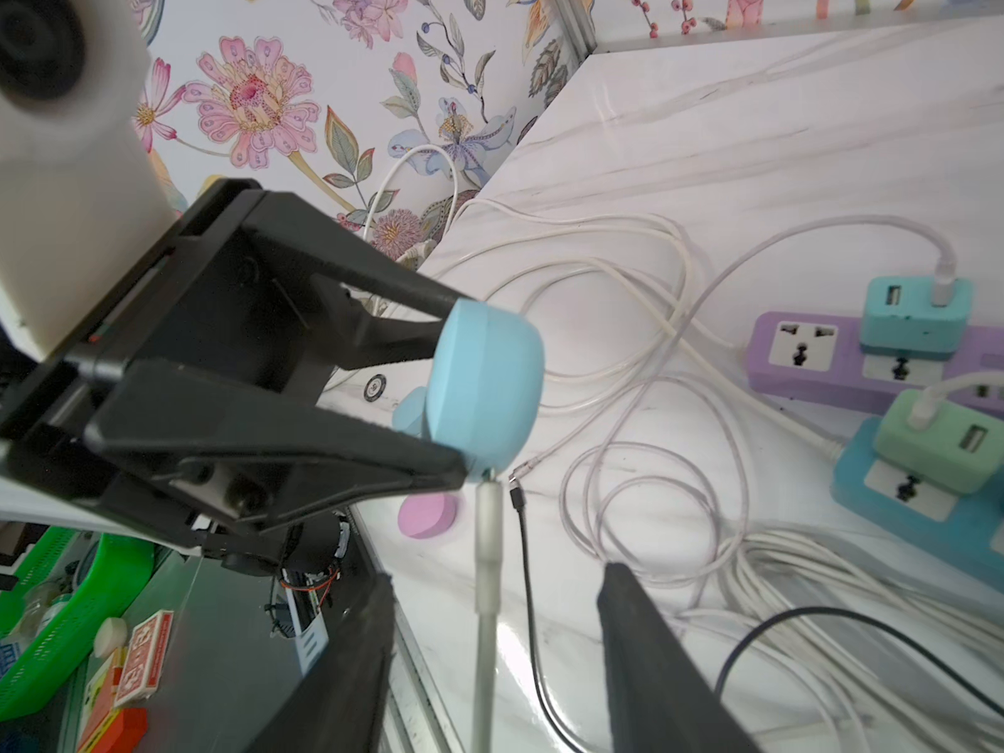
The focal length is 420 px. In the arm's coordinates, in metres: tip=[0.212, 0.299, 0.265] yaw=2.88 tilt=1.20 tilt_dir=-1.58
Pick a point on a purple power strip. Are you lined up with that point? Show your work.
Purple power strip: pixel (805, 359)
Spot straight below the gripper: (704, 673)
Gap right in the picture ≈ 0.117 m
Gap up in the picture ≈ 0.158 m
Picture right, in the arm's axes = (cos(yaw), sin(yaw)) = (cos(2.88), sin(2.88)) = (-0.966, 0.259)
Picture up, in the arm's axes = (-sin(yaw), cos(yaw)) = (-0.259, -0.966)
Move = gap right × picture right + gap up × picture up = 0.117 × (-0.966, 0.259) + 0.158 × (-0.259, -0.966) = (-0.154, -0.122) m
New position = tip + move = (0.212, 0.299) + (-0.154, -0.122) = (0.058, 0.177) m
Length of the move = √((-0.154)² + (-0.122)²) = 0.196 m
Lined up (within 0.02 m)? 0.196 ≥ 0.02, so no
